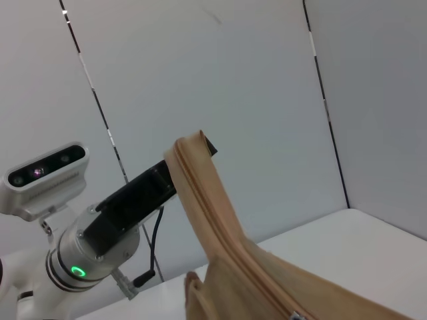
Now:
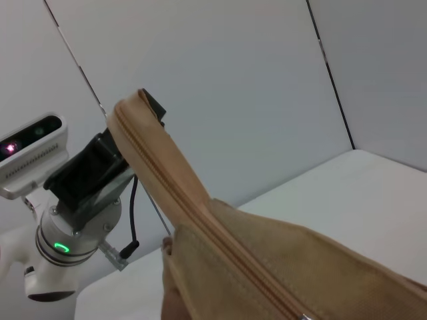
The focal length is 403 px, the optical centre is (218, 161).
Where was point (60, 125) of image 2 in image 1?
[83, 155]
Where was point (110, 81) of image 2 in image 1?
[123, 117]
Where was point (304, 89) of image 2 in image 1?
[306, 144]
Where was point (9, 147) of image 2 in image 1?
[36, 171]
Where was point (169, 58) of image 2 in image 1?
[182, 101]
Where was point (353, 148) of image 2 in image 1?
[348, 207]
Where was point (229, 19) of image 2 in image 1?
[242, 72]
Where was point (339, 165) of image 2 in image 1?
[334, 221]
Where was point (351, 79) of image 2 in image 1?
[352, 140]
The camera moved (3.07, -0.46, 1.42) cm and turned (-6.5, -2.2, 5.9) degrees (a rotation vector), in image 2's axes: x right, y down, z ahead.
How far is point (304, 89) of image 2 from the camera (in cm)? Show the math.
Match in image 1: (306, 144)
Lens distortion: small
With the camera's turn undone = (306, 144) rotated by (6.5, 2.2, -5.9) degrees = (319, 87)
Parallax in x = 319 − 304 = 15 px
Pixels from centre = 319 − 218 = 101 px
Depth = (focal length × move right − pixels from centre × move ahead) ÷ parallax = (403 × 3.07 − 101 × 1.42) ÷ 15 = (1237.21 − 143.42) ÷ 15 = 1093.79 ÷ 15 = 72.9 cm
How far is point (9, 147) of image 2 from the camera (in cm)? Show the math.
Match in image 1: (36, 171)
Lens distortion: small
With the camera's turn undone = (36, 171) rotated by (6.5, 2.2, -5.9) degrees = (54, 143)
Parallax in x = 54 − 9 = 45 px
Pixels from centre = 54 − 218 = -164 px
Depth = (focal length × move right − pixels from centre × move ahead) ÷ parallax = (403 × 3.07 − (-164) × 1.42) ÷ 45 = (1237.21 − (-232.88)) ÷ 45 = 1470.09 ÷ 45 = 32.7 cm
